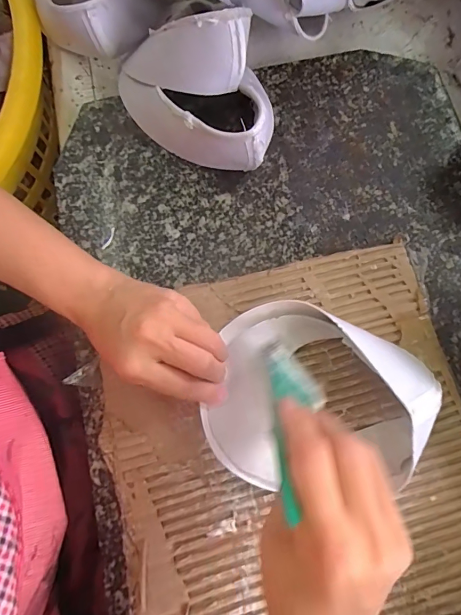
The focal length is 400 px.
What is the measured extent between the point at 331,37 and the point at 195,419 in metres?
0.39

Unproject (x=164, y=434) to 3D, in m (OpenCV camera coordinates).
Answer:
(-0.048, 0.089, 0.325)

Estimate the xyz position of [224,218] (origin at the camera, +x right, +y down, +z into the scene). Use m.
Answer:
(-0.004, -0.083, 0.341)

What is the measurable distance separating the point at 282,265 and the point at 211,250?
6.1 centimetres

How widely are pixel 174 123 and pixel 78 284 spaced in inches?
5.97

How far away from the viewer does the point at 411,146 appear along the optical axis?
1.120 feet

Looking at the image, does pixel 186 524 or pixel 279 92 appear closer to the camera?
pixel 186 524

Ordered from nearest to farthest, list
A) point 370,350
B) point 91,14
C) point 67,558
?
point 370,350 → point 91,14 → point 67,558

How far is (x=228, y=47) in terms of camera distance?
0.901 feet

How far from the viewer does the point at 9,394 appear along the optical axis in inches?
11.03

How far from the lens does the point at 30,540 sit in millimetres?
308

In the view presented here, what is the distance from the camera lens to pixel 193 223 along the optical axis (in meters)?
0.34

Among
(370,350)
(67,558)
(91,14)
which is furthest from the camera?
(67,558)

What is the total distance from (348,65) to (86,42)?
25.5 centimetres

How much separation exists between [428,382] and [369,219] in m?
0.14

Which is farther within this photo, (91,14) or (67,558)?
(67,558)

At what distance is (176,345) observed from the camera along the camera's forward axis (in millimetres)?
271

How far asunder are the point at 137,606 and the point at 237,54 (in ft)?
1.31

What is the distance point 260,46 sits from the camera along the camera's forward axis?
1.206ft

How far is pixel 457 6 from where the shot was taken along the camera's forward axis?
37.6cm

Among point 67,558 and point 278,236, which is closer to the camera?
point 278,236

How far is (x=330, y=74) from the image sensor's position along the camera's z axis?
0.35 metres

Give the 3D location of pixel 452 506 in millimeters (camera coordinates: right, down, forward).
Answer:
(163, 139, 311)
